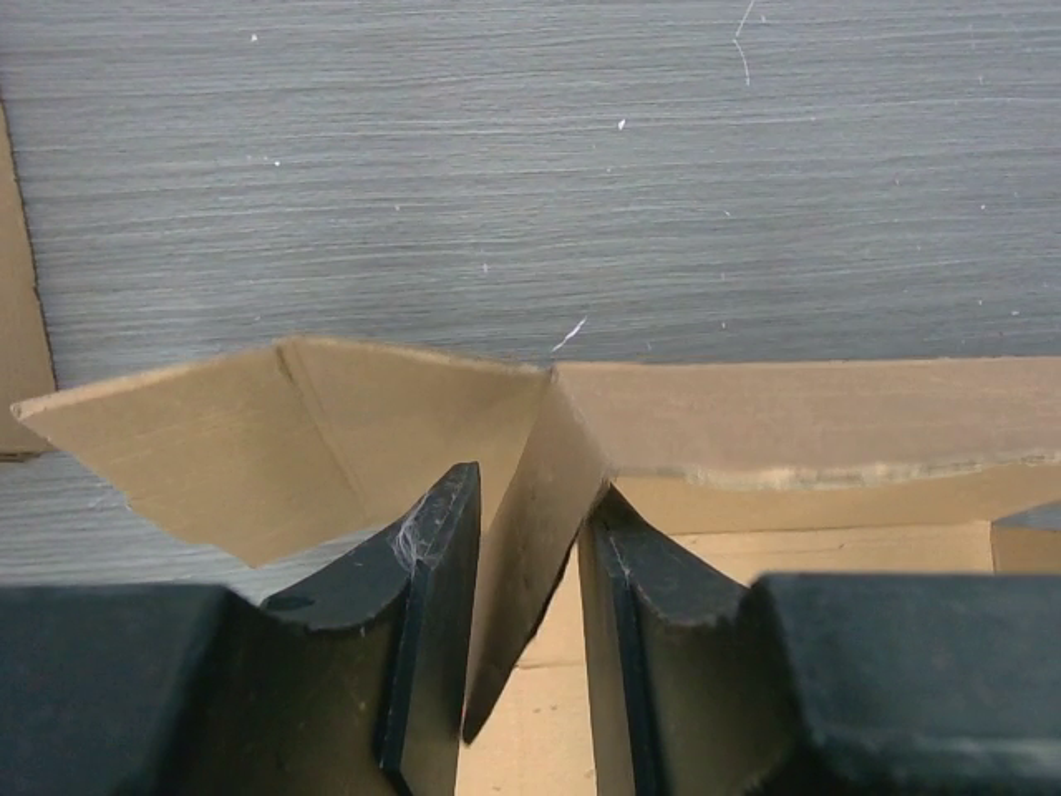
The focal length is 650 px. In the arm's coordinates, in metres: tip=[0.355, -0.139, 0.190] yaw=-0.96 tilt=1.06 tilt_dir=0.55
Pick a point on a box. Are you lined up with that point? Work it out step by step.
Box: at (808, 471)
Where the gripper would land, going straight down: (486, 495)
Offset right in the picture ≈ 0.048 m
Offset up in the picture ≈ -0.001 m
Picture right, in the arm's axes = (cos(yaw), sin(yaw)) = (cos(-0.96), sin(-0.96)) = (0.574, -0.819)
Picture up, in the arm's axes = (-sin(yaw), cos(yaw)) = (0.819, 0.574)
Move = offset right * picture right + offset up * picture up = 0.048 * (0.574, -0.819) + (-0.001) * (0.819, 0.574) = (0.027, -0.040) m
Goal = tip + move = (0.355, -0.139) + (0.027, -0.040) = (0.382, -0.179) m
Distance to move = sqrt(0.027^2 + (-0.040)^2) = 0.048 m
Lined up (within 0.02 m)? 0.048 >= 0.02, so no
